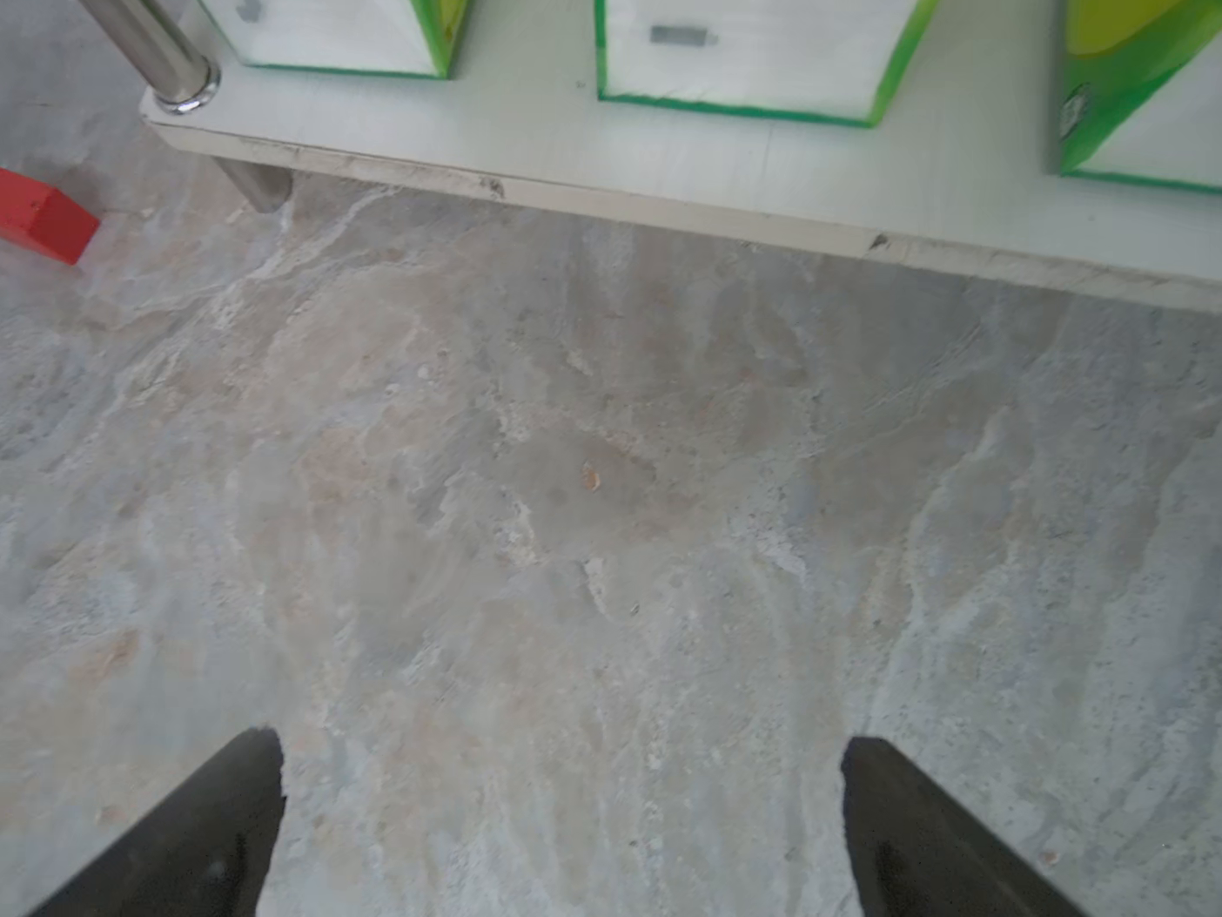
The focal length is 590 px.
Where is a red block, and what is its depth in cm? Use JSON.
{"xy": [11, 204], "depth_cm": 31.0}
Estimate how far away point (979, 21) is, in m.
0.21
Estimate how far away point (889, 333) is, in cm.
25.4
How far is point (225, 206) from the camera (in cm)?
32.6
